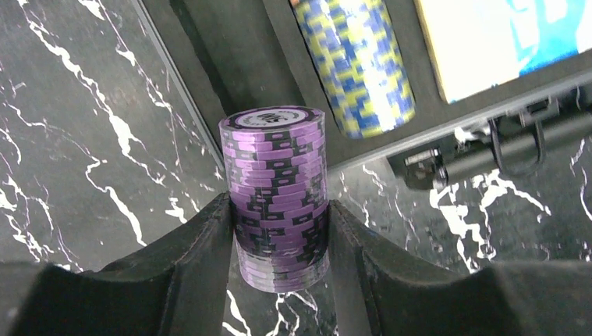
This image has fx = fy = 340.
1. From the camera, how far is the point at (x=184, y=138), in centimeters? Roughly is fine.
Approx. 23 cm.
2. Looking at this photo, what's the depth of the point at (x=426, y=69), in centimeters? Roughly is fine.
Approx. 16 cm.
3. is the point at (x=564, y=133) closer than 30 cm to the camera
Yes.
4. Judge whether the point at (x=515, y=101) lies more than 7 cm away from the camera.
Yes.
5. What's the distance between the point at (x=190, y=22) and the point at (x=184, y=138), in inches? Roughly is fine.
Approx. 3 in.
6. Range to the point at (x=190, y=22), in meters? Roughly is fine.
Approx. 0.17 m.
